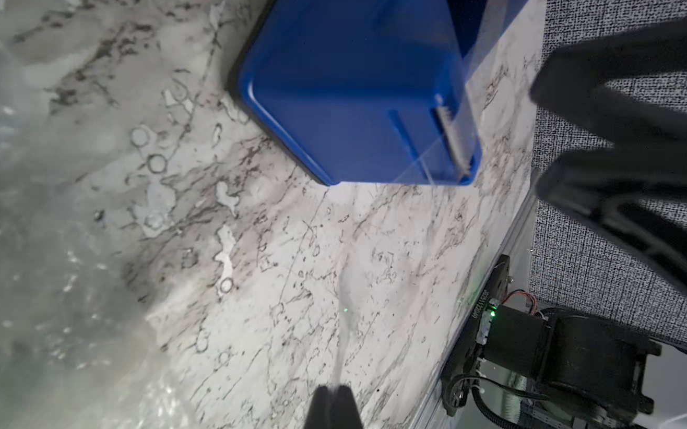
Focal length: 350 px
how far pixel x=349, y=47 from pixel x=339, y=188
I need it in centimetres. Roughly is fine.
Roughly 8 cm in a straight line.

What's the z-distance of pixel x=430, y=253 from the camera (centimetres)? Roughly is fine.
27 cm.

Which of these is closer to the viewer: pixel x=15, y=221 or pixel x=339, y=188?
Pixel x=15, y=221, it seems.

What's the straight distance from pixel x=7, y=45 over to pixel x=33, y=261 (centimetres)? Roughly is fine.
Approximately 4 cm.

